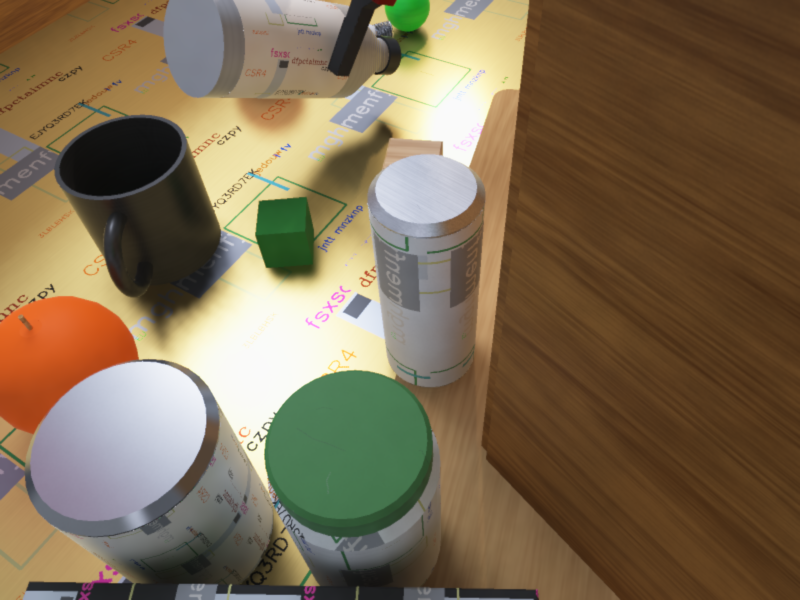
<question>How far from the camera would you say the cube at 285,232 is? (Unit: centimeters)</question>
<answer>42 cm</answer>
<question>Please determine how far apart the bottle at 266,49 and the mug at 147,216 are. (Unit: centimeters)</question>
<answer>13 cm</answer>
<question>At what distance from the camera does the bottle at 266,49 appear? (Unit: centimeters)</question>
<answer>40 cm</answer>
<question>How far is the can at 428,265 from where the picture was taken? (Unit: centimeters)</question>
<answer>29 cm</answer>
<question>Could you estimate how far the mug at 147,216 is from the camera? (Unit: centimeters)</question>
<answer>39 cm</answer>
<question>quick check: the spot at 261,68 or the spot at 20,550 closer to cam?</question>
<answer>the spot at 20,550</answer>
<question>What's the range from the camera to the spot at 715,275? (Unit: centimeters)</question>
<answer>15 cm</answer>
